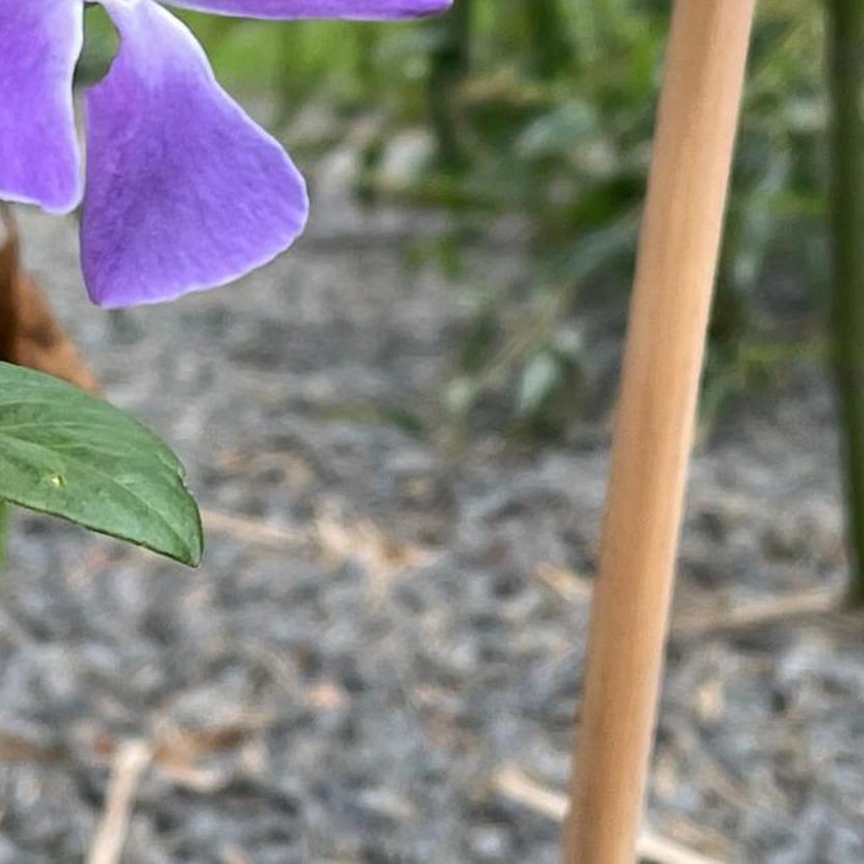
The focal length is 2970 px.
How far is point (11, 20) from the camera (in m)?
0.20
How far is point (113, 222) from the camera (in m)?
0.21
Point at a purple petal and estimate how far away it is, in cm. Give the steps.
Pixel: (177, 173)
Edge pixels: (146, 2), (198, 288)
Size in pixels = sqrt((198 - 146)^2 + (288 - 2)^2) = 291 px
True size: about 2.0 cm
Depth = focal length * true size / size in pixels = 2970 * 2.0 / 291 = 20.4 cm
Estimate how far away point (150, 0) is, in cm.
21.3
